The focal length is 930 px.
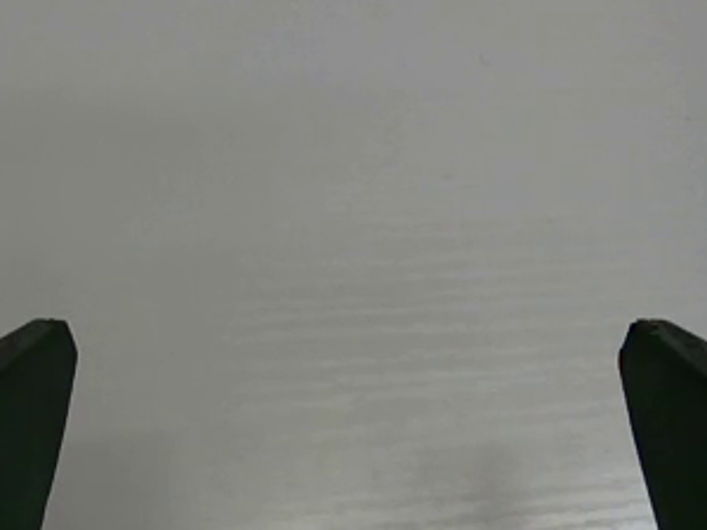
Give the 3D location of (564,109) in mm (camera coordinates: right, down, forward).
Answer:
(57, -42, 247)

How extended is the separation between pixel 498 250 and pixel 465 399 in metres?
0.04

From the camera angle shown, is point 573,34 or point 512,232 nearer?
point 512,232

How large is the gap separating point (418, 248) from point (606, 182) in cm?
5.3

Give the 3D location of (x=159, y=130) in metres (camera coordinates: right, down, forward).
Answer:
(-0.051, -0.035, 0.243)

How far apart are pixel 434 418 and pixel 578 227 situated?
0.06m

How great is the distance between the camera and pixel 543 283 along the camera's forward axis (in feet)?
0.75

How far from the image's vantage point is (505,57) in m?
0.25

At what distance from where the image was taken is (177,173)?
23.8 cm

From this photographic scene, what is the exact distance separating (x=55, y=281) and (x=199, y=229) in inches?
1.45

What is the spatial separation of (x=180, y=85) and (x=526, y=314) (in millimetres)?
110

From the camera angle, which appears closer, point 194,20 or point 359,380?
point 359,380

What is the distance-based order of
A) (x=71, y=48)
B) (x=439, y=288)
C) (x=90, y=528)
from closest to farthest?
(x=90, y=528) → (x=439, y=288) → (x=71, y=48)

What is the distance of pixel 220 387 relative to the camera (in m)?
0.22

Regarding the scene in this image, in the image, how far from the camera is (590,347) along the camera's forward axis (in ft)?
0.73

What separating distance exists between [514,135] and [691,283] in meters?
0.06

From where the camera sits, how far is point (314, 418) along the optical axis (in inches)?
8.49

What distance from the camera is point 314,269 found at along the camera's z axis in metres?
0.23

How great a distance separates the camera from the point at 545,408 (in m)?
0.22

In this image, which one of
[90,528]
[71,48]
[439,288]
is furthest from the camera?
[71,48]

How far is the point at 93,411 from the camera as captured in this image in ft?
0.71

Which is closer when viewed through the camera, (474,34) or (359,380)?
(359,380)

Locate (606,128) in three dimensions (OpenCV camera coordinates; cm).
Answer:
(6.8, -3.7, 24.5)
